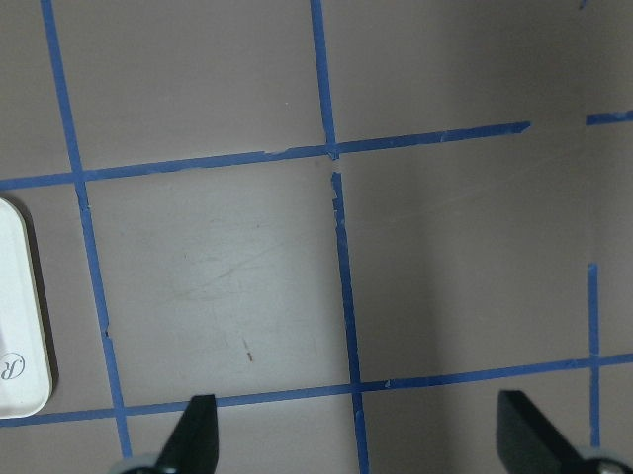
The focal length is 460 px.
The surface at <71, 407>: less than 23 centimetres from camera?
Nope.

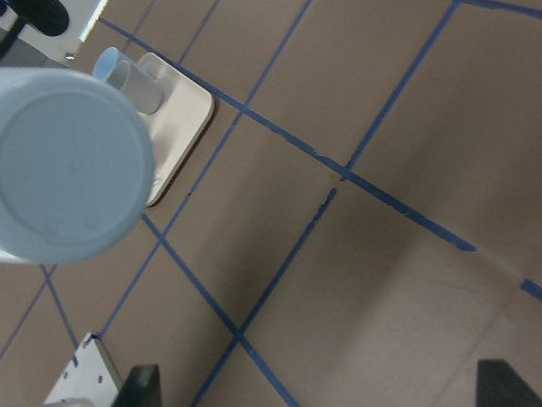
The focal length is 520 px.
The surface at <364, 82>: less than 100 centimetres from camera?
Yep.

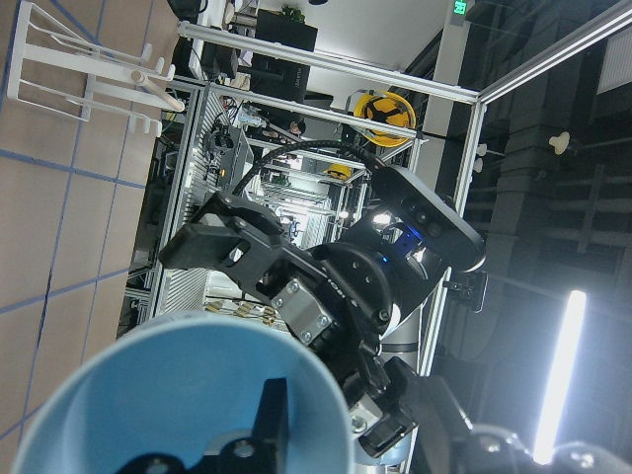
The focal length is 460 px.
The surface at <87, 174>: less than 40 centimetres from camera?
Nope.

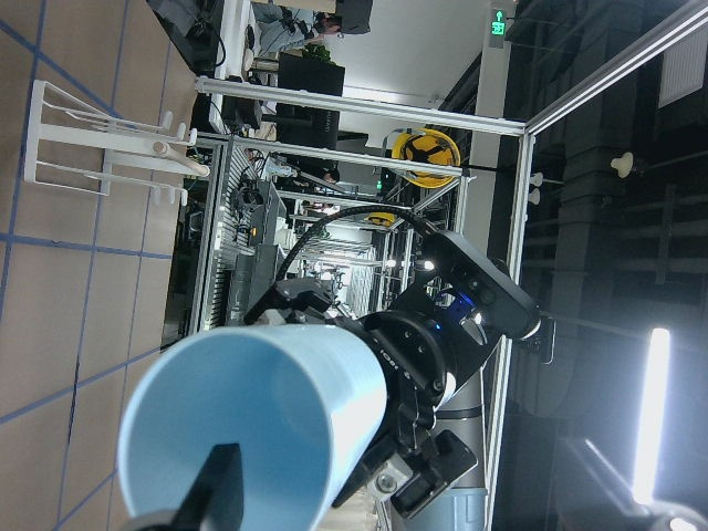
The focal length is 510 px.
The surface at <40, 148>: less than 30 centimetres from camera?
Nope.

